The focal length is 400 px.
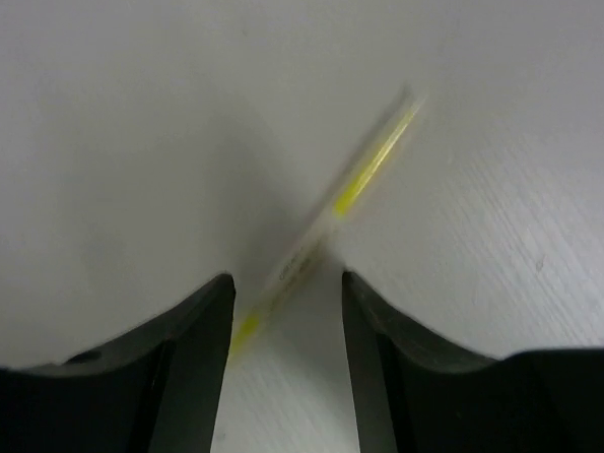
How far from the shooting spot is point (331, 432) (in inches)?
6.08

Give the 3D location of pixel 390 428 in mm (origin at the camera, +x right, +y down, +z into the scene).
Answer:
(15, 35, 69)

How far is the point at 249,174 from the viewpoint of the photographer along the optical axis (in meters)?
0.153

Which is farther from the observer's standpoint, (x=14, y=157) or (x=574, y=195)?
(x=14, y=157)

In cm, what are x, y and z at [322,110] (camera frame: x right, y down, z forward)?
(0.7, -4.3, 14.8)

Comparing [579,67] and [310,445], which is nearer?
[579,67]

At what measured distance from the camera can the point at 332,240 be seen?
15.0cm

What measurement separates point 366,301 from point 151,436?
61 mm

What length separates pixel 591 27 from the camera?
134mm

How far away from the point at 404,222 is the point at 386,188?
0.014 metres

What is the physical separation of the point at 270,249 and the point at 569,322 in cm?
11.0

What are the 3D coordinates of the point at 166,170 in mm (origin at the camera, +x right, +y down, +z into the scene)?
(-53, -22, 157)

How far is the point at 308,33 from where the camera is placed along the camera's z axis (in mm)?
147

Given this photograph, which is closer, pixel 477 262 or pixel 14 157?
pixel 477 262

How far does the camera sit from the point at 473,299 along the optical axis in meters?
0.144

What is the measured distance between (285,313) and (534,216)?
9.6 cm

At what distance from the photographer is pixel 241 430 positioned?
0.523 ft

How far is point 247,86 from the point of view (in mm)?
151

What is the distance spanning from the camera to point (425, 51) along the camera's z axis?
0.142m

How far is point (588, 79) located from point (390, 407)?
13.3cm

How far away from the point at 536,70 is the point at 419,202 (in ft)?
0.196
